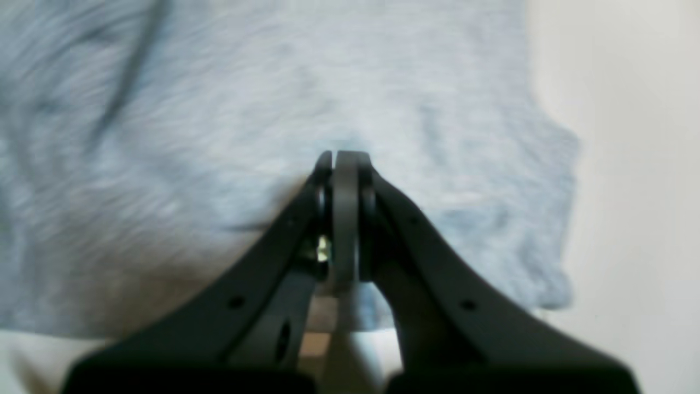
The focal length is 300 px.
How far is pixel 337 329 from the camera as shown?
0.126 m

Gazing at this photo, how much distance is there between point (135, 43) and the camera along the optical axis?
5.32 inches

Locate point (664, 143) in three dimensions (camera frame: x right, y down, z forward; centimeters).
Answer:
(20.8, -3.6, 19.5)

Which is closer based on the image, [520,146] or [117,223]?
[117,223]

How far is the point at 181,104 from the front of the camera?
12.7 cm

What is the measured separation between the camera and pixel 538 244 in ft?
0.496

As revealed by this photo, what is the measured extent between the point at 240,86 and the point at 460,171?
11.2 centimetres

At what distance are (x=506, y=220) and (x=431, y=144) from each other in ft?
0.173

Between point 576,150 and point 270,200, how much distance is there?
6.93 inches

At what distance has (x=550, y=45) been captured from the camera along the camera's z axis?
19.0cm

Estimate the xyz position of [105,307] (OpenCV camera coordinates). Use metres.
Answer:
(-0.092, 0.041, 0.112)

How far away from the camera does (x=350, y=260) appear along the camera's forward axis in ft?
0.306

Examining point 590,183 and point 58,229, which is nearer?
point 58,229

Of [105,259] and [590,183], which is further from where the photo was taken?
[590,183]

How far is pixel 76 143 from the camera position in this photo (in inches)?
4.74

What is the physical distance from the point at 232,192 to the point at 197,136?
0.092ft

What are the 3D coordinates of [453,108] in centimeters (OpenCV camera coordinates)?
(5.5, -4.8, 16.0)

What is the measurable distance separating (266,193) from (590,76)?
8.49 inches

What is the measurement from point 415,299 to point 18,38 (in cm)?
19.3

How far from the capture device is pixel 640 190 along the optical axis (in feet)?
0.596

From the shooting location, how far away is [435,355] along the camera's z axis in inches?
2.42
